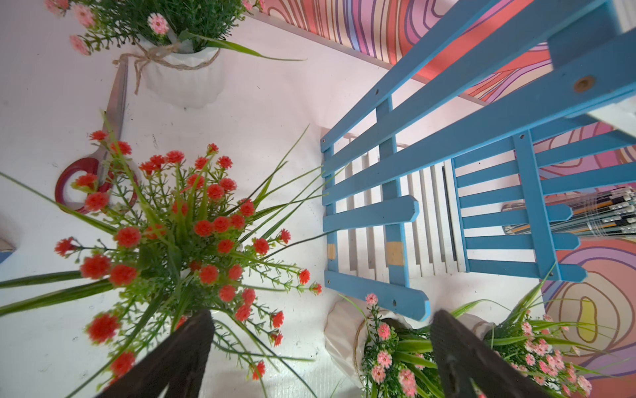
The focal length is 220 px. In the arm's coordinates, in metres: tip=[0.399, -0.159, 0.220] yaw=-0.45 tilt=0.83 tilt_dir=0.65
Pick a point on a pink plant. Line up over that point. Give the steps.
Pink plant: at (80, 47)
Spot straight below the gripper: (245, 279)
Offset right in the picture: about -0.132 m
Offset up in the picture: about 0.149 m
Picture right, in the arm's axes = (cos(yaw), sin(yaw)) = (cos(-0.45), sin(-0.45)) = (0.900, -0.435)
Picture up, in the arm's axes = (-sin(yaw), cos(yaw)) = (0.435, 0.900)
Move = offset right * picture right + offset up * picture up = -0.132 * (0.900, -0.435) + 0.149 * (0.435, 0.900) = (-0.054, 0.192) m
Target = tip + move = (0.399, -0.159) + (-0.054, 0.192) = (0.345, 0.033) m
Distance to move = sqrt((-0.054)^2 + 0.192^2) = 0.199 m
Lined up before moving (within 0.02 m)? 0.199 >= 0.02, so no
